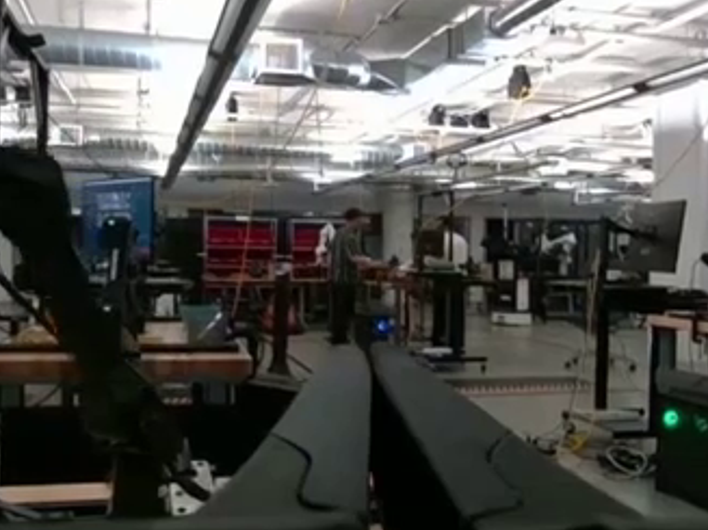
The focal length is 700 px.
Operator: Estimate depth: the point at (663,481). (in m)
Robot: Depth: 3.65 m.
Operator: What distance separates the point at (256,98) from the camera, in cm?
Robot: Somewhere near 572 cm.
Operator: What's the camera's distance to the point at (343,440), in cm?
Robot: Estimated at 7 cm.
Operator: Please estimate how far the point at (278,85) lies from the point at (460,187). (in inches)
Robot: Approximately 67 in.
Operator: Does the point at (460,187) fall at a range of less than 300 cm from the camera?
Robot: No
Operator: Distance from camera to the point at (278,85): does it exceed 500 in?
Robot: No
